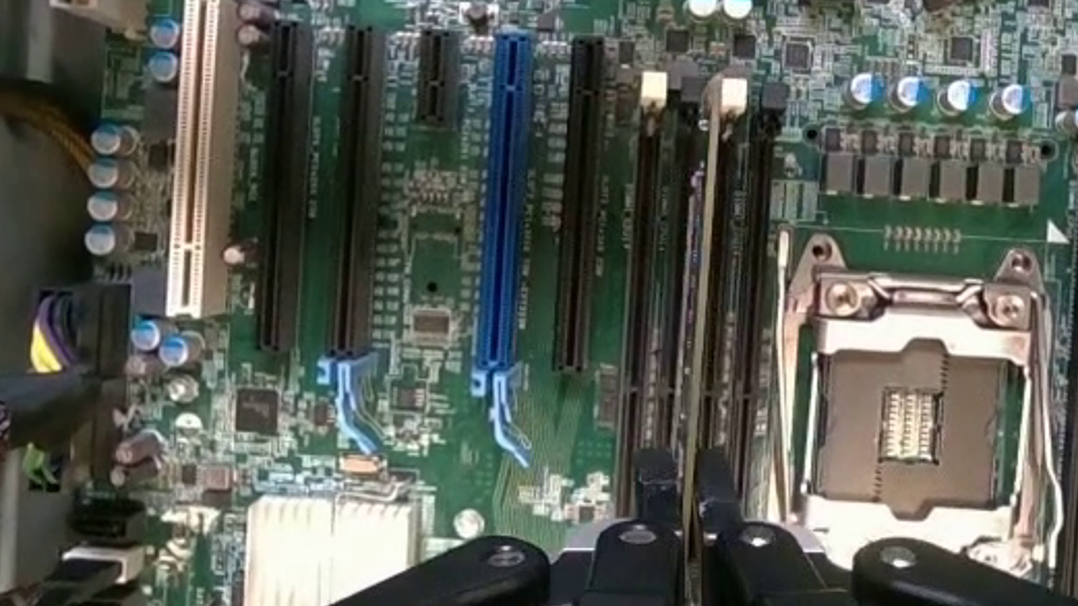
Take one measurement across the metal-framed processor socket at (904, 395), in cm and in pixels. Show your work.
True size ~ 6.7 cm
Edges: (809, 397), (1047, 394)
Size in the image = sqrt((1047 - 809)**2 + (397 - 394)**2) = 238 px
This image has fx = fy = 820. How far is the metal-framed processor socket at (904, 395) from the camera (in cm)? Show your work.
Depth = focal length * true size / size in the image = 820 * 6.7 / 238 = 23.1 cm
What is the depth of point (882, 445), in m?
0.225
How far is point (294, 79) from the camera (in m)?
0.217
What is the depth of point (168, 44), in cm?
21.7
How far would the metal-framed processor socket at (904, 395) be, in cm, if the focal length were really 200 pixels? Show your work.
Depth = focal length * true size / size in the image = 200 * 6.7 / 238 = 5.6 cm
